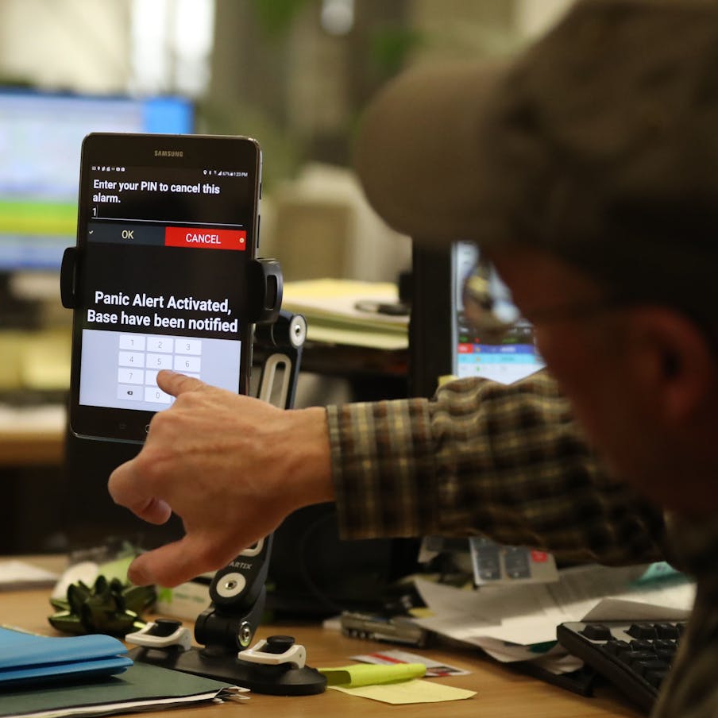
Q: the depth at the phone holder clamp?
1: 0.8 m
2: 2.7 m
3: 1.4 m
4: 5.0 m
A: 3
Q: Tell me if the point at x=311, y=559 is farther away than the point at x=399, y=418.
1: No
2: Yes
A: 2
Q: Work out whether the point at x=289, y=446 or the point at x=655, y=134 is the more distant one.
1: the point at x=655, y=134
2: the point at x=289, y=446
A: 2
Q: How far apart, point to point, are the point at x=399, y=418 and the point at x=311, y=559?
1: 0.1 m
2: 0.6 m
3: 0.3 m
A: 3
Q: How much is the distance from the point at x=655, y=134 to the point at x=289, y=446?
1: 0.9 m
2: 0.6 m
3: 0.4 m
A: 3
